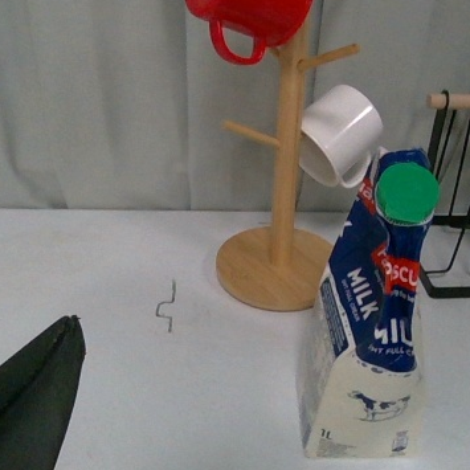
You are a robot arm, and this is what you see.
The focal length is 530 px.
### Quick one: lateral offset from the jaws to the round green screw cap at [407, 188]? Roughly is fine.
Right: 3in.

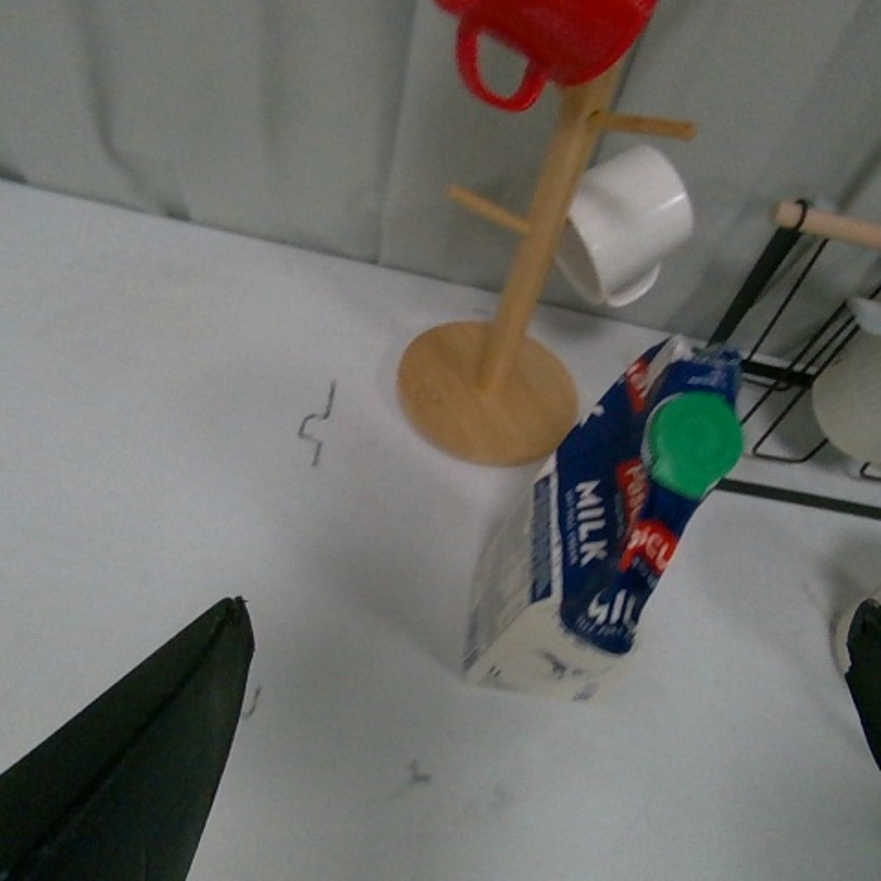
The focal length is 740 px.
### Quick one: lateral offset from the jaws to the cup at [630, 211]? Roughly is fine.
Right: 3in.

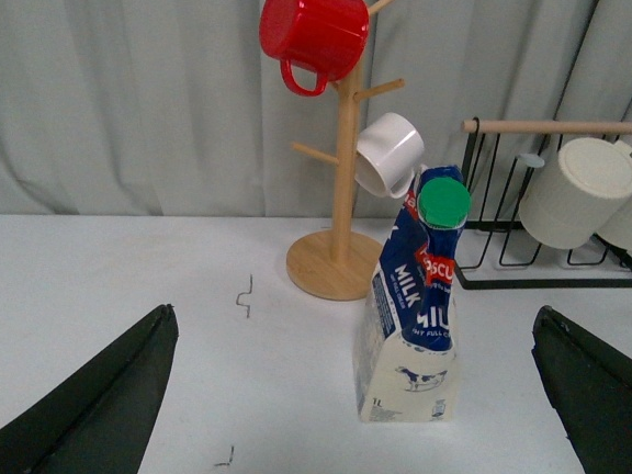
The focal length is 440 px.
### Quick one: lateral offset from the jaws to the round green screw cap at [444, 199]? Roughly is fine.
Right: 3in.

